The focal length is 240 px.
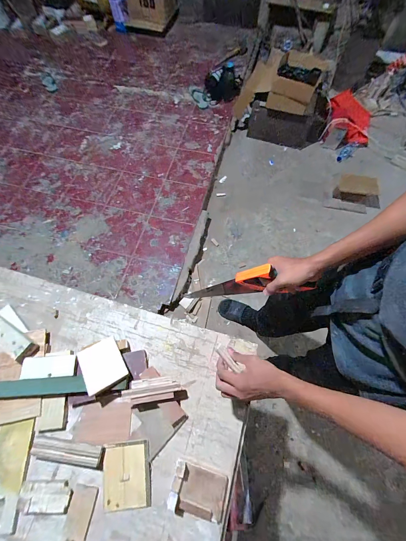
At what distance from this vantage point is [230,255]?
1.557 metres

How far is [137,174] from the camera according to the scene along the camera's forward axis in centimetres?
171.3

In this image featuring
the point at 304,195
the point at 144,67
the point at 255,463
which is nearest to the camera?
the point at 255,463

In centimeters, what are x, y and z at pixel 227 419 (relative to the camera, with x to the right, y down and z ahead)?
(6.0, 36.3, 59.0)

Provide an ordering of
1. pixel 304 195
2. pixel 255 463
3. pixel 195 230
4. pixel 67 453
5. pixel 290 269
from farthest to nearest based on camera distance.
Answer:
pixel 304 195
pixel 195 230
pixel 255 463
pixel 67 453
pixel 290 269

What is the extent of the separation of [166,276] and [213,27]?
2.151 m

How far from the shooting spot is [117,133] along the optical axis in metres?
1.859

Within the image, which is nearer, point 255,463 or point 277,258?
point 277,258

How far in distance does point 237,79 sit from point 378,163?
1327 millimetres

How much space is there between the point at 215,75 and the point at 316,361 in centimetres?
219.7

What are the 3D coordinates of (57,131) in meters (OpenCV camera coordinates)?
(-1.160, -1.109, 1.940)

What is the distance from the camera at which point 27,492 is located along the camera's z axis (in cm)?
52.3

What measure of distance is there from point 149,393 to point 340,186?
1.832m

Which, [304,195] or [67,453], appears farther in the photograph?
[304,195]

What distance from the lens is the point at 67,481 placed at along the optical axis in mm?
535

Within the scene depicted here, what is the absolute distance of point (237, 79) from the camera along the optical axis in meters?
2.041

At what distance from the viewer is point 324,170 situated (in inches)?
71.48

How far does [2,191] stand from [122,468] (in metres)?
1.952

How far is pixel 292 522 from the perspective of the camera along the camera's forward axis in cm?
107.5

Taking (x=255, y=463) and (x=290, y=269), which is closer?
(x=290, y=269)

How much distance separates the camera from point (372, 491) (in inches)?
44.18

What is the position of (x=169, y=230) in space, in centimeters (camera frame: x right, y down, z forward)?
(-20.2, -24.4, 148.6)

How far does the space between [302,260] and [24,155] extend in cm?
222.7
